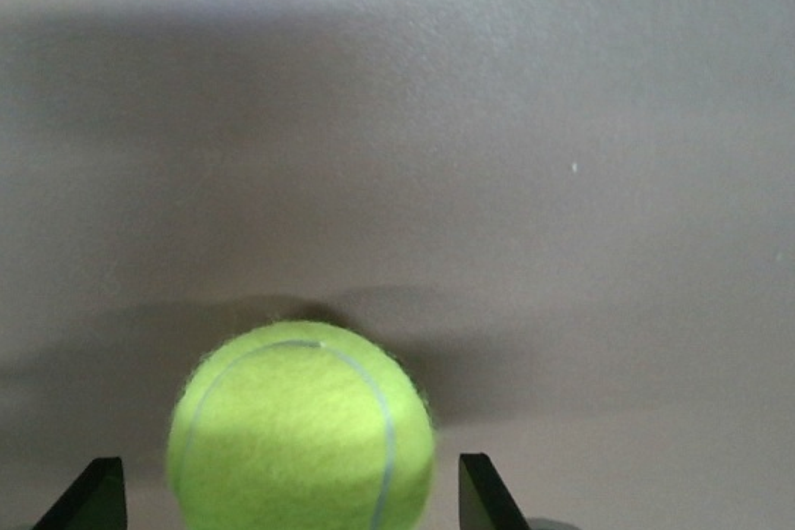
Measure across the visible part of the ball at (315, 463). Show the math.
True size ~ 6.4 cm
Opposite edges: (175, 413), (425, 504)
Size in pixels = sqrt((425 - 175)**2 + (504 - 413)**2) = 266 px
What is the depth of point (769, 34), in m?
0.149
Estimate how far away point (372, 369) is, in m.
0.139
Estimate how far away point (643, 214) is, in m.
0.164
